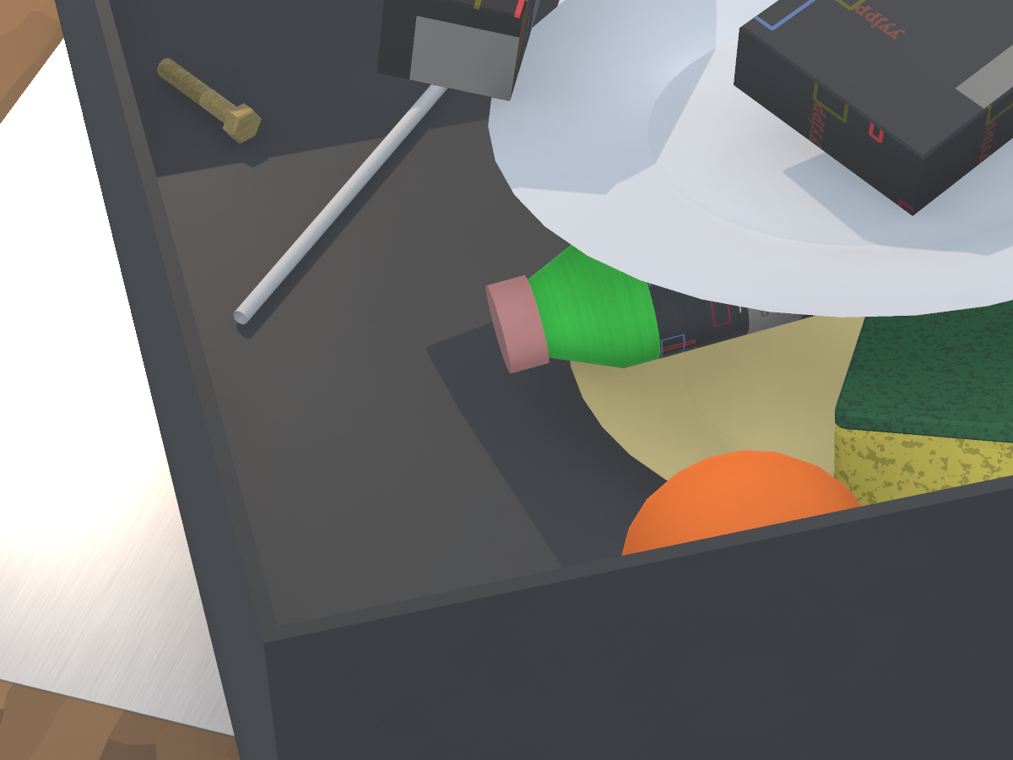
1. What is the distance between the camera and the bolt located at (x=212, y=101)? Give it in cm.
104.4
2. which one is more distant the point at (x=223, y=119) or the point at (x=910, y=437)
point at (x=223, y=119)
3. Where along the depth axis is the point at (x=626, y=356), counting from the camera? Give it in cm.
90.2
4. Is the separation between the point at (x=644, y=712) and the camera under 100 centimeters?
Yep
5. The point at (x=536, y=438) and the point at (x=966, y=755): which is further from the camera?
point at (x=536, y=438)
6. Checking: how far is the point at (x=823, y=583) from my camera right now? Give it in cm.
67.0
